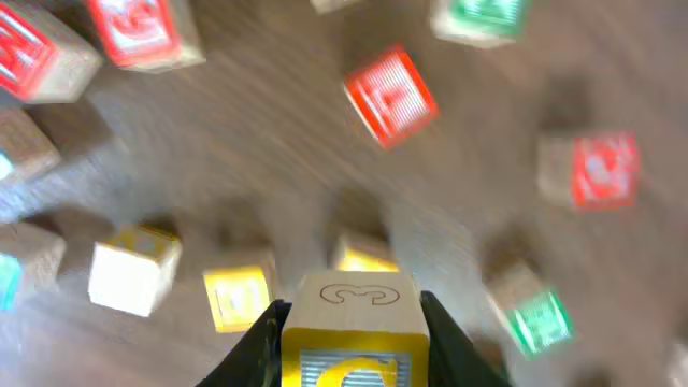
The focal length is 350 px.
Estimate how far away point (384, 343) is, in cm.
7.6
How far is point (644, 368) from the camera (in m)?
0.240
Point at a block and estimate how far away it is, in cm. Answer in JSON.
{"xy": [355, 332], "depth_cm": 7.6}
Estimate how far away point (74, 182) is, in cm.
18.9
